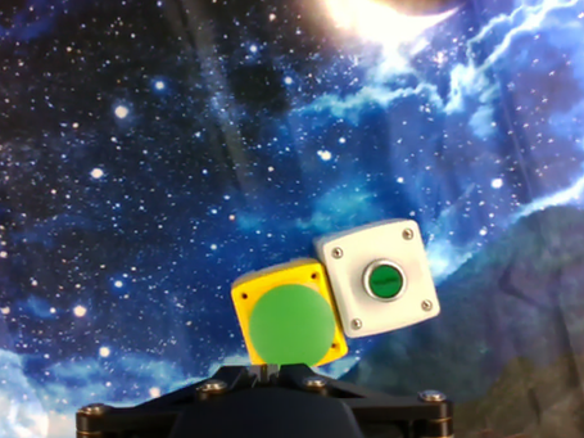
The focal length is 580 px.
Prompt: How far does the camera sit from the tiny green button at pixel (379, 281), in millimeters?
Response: 404

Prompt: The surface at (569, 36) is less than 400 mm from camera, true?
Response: no

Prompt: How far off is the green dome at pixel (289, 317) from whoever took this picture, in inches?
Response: 15.5

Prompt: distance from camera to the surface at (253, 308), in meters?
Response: 0.394

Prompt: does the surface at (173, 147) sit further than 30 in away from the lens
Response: no

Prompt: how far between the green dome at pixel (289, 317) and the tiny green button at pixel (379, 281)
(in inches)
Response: 2.6

